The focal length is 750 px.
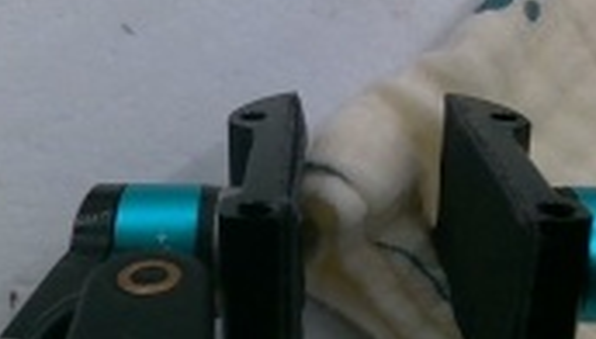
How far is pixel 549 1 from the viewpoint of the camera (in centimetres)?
12.0

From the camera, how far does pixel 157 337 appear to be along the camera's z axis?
0.202ft

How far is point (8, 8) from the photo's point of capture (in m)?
0.124

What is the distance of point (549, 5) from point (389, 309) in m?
0.059

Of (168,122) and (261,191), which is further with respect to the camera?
(168,122)

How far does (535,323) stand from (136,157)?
0.066m

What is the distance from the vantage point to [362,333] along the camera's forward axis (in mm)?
95

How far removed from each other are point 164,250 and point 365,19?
7.5 centimetres

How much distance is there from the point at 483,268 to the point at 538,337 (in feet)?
0.033

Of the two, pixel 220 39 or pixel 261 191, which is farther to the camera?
pixel 220 39

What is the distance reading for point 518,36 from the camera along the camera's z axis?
0.114 m

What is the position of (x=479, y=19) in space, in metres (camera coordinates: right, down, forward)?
(0.029, -0.024, 0.117)

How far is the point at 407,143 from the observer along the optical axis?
99mm

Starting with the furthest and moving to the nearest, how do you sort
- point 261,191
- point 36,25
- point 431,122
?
1. point 36,25
2. point 431,122
3. point 261,191

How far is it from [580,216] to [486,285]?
0.045 ft

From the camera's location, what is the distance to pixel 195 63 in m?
0.124

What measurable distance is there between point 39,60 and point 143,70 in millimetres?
17

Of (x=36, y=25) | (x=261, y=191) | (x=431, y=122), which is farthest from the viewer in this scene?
(x=36, y=25)

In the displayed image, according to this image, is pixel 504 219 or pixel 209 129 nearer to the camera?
pixel 504 219

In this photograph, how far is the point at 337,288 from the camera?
9.2cm

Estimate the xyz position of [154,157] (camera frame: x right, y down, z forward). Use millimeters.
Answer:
(-22, -2, 115)

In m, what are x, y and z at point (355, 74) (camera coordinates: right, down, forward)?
(0.010, -0.016, 0.128)

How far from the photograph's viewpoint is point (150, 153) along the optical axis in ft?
0.379
